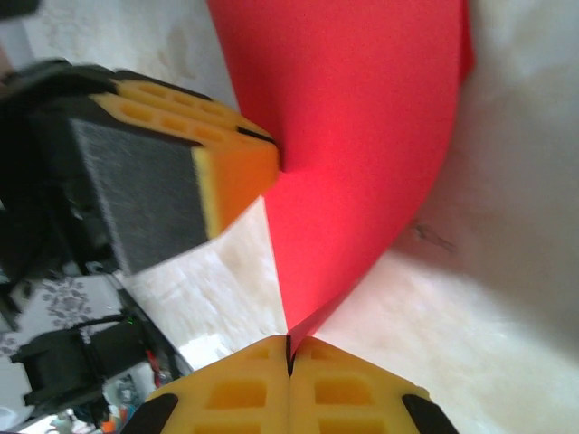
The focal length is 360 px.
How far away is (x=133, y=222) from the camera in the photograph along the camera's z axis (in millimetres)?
115

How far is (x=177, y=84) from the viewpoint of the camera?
0.196 meters

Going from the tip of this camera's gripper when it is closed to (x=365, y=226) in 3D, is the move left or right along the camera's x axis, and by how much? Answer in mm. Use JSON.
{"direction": "right", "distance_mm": 25}

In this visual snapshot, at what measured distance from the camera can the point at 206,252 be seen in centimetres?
23.8

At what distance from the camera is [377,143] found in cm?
10.4

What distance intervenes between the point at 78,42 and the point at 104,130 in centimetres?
30.6

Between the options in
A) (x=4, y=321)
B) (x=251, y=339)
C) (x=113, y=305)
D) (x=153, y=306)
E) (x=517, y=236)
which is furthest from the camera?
(x=113, y=305)

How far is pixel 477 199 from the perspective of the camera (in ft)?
0.289

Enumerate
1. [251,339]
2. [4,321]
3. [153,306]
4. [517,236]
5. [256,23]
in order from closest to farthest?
[517,236] → [4,321] → [256,23] → [251,339] → [153,306]

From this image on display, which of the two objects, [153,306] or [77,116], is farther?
[153,306]

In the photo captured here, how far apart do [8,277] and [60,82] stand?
68 mm

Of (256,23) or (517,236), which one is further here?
(256,23)

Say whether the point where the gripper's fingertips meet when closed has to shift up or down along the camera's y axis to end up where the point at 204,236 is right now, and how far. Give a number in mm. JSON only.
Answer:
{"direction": "up", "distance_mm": 30}

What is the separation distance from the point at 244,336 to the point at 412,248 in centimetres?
15.5

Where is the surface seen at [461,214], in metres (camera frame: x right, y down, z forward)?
(0.045, -0.002, 0.093)

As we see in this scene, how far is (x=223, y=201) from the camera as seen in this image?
0.119 m

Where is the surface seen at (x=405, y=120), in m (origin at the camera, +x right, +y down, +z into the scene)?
(0.031, -0.027, 0.095)

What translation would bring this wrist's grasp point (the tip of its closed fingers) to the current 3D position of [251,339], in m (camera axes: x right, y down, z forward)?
(-0.025, 0.040, 0.131)

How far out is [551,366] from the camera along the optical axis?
86 mm

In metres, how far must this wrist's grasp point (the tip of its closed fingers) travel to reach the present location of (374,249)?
0.045

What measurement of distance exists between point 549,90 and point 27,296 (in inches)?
6.11

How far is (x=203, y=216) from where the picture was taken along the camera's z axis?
0.391ft

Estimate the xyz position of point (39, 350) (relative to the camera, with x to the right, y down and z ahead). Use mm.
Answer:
(-277, 143, 389)

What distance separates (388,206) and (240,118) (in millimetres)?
72

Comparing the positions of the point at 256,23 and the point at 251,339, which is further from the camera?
the point at 251,339

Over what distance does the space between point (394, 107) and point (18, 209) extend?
11.1cm

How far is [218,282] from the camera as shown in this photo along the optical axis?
0.781 ft
